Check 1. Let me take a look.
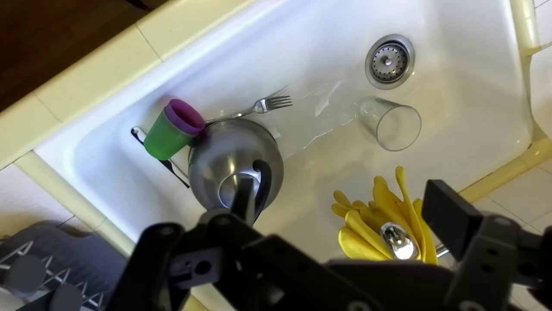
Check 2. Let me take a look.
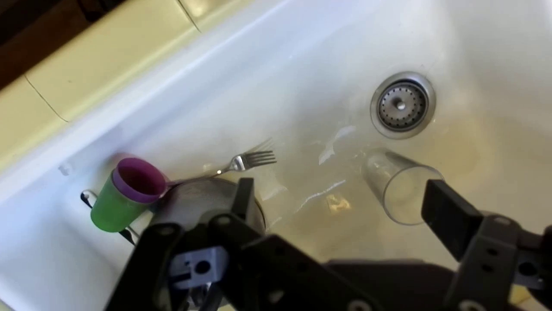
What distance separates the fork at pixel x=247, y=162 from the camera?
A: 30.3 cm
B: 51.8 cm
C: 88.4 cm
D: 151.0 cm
B
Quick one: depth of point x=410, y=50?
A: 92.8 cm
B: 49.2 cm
B
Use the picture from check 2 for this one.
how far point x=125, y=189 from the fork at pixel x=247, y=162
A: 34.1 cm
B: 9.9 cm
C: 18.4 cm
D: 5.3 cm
C
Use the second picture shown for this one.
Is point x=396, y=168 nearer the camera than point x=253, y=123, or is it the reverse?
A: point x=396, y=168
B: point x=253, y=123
A
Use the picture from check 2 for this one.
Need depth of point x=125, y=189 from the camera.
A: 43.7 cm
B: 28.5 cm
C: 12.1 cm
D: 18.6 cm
A
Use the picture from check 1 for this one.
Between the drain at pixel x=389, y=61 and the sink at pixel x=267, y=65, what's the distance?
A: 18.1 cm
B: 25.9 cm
B
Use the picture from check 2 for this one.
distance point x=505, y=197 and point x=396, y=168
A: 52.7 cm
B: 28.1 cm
B
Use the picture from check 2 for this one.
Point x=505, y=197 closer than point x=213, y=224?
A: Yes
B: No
B
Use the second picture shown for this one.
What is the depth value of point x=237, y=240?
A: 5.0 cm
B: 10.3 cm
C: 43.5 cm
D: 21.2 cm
B
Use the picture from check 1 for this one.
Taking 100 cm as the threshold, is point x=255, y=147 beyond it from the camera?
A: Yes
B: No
B
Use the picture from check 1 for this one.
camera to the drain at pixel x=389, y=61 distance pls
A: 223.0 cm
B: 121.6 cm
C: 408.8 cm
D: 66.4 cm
D
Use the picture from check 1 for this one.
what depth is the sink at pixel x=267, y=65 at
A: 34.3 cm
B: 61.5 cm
B
